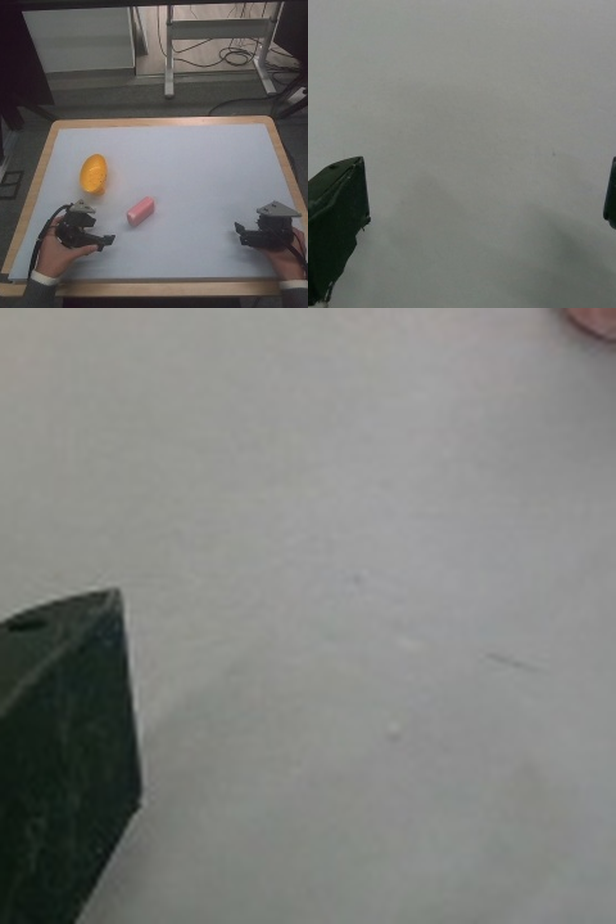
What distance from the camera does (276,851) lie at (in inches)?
4.57

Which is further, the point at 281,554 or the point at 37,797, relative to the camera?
the point at 281,554

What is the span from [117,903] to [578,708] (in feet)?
0.206

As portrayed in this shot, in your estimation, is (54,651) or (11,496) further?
(11,496)

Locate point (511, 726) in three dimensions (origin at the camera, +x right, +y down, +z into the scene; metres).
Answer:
(0.027, 0.015, 0.123)

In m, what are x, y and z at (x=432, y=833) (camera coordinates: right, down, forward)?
(0.016, 0.027, 0.118)

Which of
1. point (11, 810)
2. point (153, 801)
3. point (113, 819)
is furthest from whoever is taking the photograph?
point (153, 801)

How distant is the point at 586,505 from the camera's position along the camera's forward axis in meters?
0.135

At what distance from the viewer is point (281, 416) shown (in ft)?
0.448

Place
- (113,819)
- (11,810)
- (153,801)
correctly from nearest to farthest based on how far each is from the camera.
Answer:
(11,810) < (113,819) < (153,801)

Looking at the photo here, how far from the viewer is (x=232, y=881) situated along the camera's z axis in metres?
0.115

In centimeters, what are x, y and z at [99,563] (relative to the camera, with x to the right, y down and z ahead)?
(-2.6, -0.7, 12.7)

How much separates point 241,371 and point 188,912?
0.073 meters

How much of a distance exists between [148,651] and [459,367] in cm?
6.1

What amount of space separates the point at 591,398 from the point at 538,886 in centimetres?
7.2

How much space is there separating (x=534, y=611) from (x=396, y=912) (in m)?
0.044

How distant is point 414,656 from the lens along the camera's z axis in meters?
0.126

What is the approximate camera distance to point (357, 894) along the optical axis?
0.376 ft

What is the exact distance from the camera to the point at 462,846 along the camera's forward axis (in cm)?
11.7

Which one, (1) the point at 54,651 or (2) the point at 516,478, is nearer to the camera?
(1) the point at 54,651

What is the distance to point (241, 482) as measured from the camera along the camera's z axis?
13.3cm

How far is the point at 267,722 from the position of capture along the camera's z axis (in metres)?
0.122
